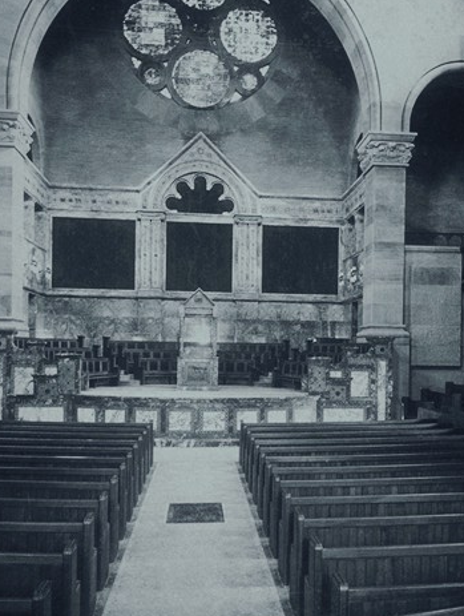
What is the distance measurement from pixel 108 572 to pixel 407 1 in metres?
13.1

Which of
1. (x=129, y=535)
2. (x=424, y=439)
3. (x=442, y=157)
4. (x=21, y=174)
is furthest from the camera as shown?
(x=442, y=157)

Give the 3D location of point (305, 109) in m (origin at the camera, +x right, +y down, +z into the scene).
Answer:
(2.12, -5.73, 17.03)

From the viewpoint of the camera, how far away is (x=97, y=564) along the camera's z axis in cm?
382

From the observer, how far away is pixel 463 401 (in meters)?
8.93

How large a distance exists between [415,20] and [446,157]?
14.3ft

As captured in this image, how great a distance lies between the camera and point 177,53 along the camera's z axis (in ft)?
55.5

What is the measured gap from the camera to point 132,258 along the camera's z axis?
54.1 feet

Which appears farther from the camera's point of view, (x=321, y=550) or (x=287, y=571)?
(x=287, y=571)

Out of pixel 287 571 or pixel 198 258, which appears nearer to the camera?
pixel 287 571

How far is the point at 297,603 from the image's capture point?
3578 millimetres

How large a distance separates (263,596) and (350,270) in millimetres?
12825

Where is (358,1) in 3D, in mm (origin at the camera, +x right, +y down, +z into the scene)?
(2763, -6691, 12805)

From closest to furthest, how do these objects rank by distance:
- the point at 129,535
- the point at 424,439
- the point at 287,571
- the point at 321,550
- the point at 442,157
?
1. the point at 321,550
2. the point at 287,571
3. the point at 129,535
4. the point at 424,439
5. the point at 442,157

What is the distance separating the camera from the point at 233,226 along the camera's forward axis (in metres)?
16.7

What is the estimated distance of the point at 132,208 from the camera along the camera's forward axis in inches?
649

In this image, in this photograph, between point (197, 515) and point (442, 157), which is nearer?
point (197, 515)

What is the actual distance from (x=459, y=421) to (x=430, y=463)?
3.38 m

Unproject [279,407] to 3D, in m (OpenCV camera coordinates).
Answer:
(0.80, 1.65, 9.89)

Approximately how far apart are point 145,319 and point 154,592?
12639mm

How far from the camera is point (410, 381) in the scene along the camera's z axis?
1295 cm

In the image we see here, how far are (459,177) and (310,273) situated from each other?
4.81m

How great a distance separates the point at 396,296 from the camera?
12849mm
